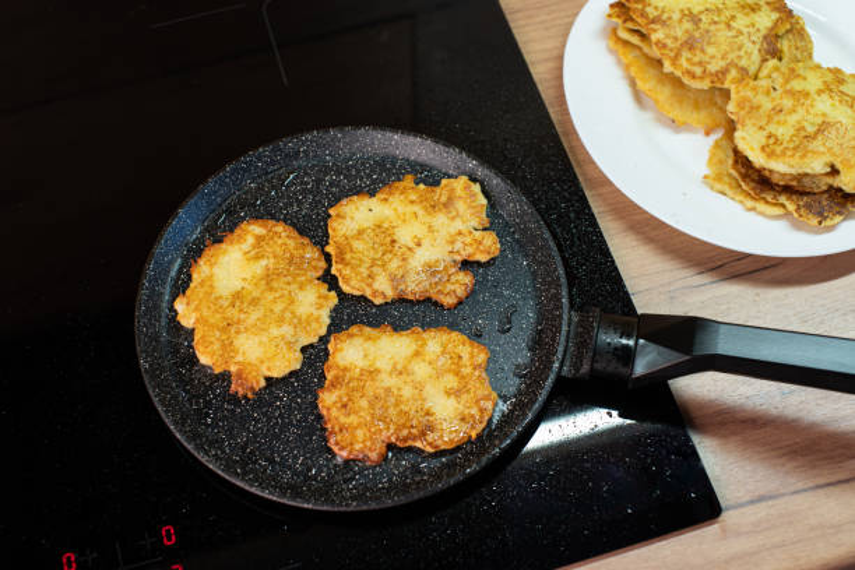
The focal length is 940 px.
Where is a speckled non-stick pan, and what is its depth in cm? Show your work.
Position in the image: (291, 401)
Opposite edges: (144, 372), (563, 271)
Apparent size = √((563 - 144)² + (372 - 271)²) = 431 px
True size ≈ 25.8 cm
Distance from the camera = focal length × true size / apparent size = 940 × 25.8 / 431 = 56.3 cm
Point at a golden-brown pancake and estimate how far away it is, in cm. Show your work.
Position in the image: (403, 390)
Opposite edges: (317, 400), (489, 383)
Apparent size = √((489 - 317)² + (400 - 383)²) = 173 px
True size ≈ 9.9 cm
Distance from the camera = focal length × true size / apparent size = 940 × 9.9 / 173 = 53.8 cm
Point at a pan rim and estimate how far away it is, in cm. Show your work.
Position in the image: (411, 495)
Opposite edges: (134, 335), (566, 323)
Apparent size = √((566 - 134)² + (335 - 323)²) = 432 px
True size ≈ 23.7 cm
Distance from the camera = focal length × true size / apparent size = 940 × 23.7 / 432 = 51.6 cm
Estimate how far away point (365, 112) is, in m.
0.660
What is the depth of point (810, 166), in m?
0.561
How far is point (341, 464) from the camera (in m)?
0.534
